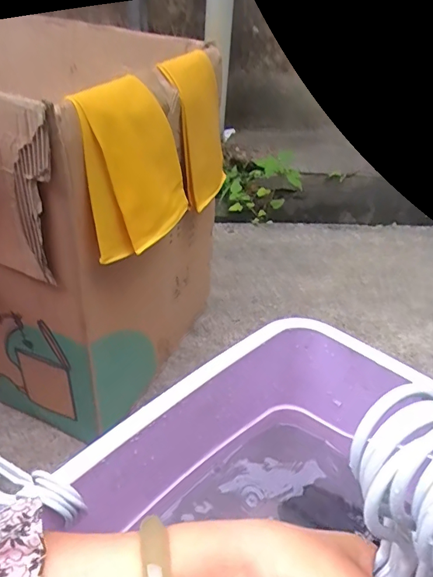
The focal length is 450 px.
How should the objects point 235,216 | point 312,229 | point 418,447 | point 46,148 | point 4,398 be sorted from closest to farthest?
1. point 418,447
2. point 46,148
3. point 4,398
4. point 312,229
5. point 235,216

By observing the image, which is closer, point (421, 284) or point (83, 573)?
point (83, 573)

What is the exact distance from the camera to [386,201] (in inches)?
88.58

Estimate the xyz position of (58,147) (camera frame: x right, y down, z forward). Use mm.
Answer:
(-195, -174, 559)

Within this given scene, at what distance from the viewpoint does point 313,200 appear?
221.5 centimetres

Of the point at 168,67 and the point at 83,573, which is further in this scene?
the point at 168,67

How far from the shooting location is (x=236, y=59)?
225.4cm

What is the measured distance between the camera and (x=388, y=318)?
55.48 inches

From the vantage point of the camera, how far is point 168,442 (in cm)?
52.3

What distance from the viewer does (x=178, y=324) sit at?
3.989 feet

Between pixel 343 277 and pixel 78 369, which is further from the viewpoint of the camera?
pixel 343 277

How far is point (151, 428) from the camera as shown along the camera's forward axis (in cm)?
48.4

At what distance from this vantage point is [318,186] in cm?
216.2

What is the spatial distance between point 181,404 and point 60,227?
0.311m

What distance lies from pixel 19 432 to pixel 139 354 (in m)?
0.353

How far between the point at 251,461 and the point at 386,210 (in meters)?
1.915

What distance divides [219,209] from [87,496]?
70.06 inches

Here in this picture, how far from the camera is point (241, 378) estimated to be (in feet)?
1.947

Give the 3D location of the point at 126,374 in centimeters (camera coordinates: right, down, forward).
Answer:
(-19.2, 18.4, 96.9)

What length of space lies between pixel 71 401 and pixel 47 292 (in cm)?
29.3

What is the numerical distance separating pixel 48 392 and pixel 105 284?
330mm

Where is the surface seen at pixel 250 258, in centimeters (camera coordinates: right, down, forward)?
(12.3, -11.0, 166.4)

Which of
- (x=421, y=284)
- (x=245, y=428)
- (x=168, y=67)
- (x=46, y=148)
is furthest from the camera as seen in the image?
(x=421, y=284)
